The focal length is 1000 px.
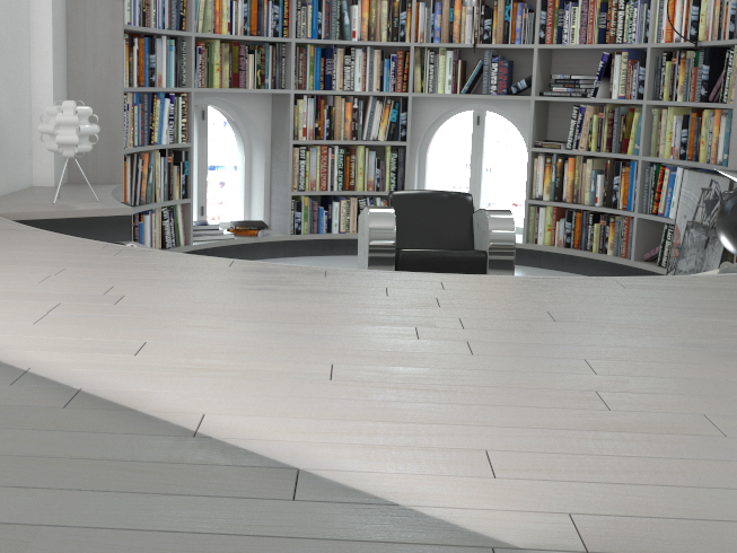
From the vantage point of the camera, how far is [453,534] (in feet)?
4.95

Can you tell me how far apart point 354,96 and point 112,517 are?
643 cm

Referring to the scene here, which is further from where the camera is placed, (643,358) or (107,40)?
(107,40)

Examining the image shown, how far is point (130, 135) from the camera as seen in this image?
6190 millimetres

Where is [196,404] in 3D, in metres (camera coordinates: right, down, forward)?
(-0.35, 0.26, 2.03)

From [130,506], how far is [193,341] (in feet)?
3.25

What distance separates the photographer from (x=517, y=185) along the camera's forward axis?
32.4 meters

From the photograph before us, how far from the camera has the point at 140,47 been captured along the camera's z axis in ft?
20.7

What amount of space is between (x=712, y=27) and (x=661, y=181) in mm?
1055

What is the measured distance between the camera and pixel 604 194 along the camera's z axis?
7.28 meters

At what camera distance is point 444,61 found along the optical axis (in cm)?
769

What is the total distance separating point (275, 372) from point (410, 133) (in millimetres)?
5663

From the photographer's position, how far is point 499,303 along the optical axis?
3.11 m

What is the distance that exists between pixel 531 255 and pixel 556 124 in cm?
103

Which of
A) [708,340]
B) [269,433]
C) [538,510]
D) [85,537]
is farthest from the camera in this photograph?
[708,340]

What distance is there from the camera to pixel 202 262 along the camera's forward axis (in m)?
3.58

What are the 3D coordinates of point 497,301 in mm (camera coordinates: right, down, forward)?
(395, 77, 3120)

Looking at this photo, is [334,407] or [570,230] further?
[570,230]

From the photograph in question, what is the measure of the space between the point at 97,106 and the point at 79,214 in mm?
1345

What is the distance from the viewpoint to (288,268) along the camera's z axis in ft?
11.6

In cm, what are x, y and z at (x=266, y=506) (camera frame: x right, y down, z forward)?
(-16, 36, 157)

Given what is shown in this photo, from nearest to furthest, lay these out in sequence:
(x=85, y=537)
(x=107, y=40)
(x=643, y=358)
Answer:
(x=85, y=537)
(x=643, y=358)
(x=107, y=40)

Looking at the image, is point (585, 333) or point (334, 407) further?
point (585, 333)
